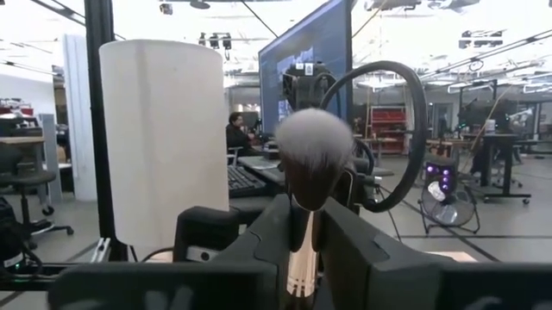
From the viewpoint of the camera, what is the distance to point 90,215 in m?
3.501

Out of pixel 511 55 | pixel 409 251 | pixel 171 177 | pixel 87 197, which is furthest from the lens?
pixel 511 55

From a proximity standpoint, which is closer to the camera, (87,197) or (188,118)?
(188,118)

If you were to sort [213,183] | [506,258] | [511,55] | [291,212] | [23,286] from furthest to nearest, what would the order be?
[511,55]
[506,258]
[23,286]
[213,183]
[291,212]

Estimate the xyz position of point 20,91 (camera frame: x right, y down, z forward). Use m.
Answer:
(-3.630, -0.915, 3.922)

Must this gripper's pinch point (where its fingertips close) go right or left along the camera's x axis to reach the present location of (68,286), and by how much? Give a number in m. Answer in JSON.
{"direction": "left", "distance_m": 0.038}

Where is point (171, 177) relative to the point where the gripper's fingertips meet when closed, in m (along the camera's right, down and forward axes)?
(-0.136, 0.007, 0.223)

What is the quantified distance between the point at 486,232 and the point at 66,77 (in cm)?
524.4

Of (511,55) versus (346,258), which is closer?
(346,258)

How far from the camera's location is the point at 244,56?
4.398 meters

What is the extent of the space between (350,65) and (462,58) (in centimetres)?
456.1

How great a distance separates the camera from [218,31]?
4.214m

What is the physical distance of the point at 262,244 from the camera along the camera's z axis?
0.067m

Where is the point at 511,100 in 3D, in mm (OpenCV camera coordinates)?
(3515, -837, 4140)

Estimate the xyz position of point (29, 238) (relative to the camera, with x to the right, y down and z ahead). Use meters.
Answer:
(-0.529, 0.177, 0.594)

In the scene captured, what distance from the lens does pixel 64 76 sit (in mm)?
3605

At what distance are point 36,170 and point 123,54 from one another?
4146 mm

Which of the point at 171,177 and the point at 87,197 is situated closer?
the point at 171,177

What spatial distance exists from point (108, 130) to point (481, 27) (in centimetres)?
538.1

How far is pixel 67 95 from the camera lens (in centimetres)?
363.6

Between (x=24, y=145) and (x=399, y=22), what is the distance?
17.533 feet

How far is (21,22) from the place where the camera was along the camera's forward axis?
3762 mm

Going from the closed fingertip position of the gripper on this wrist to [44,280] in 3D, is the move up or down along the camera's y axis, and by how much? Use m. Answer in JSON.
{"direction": "down", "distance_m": 0.226}

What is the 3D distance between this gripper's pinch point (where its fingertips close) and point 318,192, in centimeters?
2.0

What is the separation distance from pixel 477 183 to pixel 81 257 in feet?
16.259

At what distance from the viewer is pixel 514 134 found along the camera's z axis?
3755 mm

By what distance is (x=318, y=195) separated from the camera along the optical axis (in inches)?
3.62
